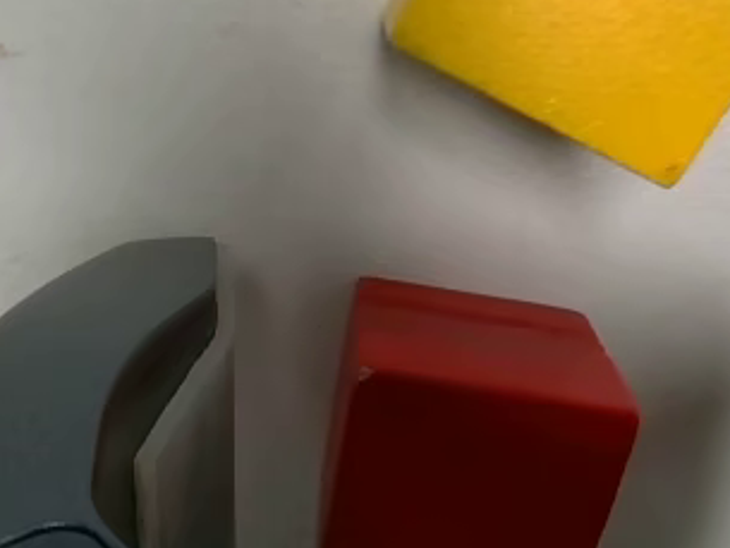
Query: Determine whether the spot at (513,515) or the spot at (472,206) is closer to the camera.
Result: spot at (513,515)
Query: Quick one: depth of the spot at (25,147), in centimetres? Digits only.
Result: 16.0
Query: Now find how far the spot at (513,515) is from the spot at (324,412). I need it in centimetres. Digits only.
Result: 5.5
Query: the depth at the spot at (506,245), in centimetres? Digits only.
Result: 16.6
Query: Is the spot at (324,412) or is the spot at (80,27) the farther one from the camera?
Result: spot at (324,412)
Query: What is the distance between the camera and the spot at (350,154), in centimetres? Digits only.
Result: 16.1
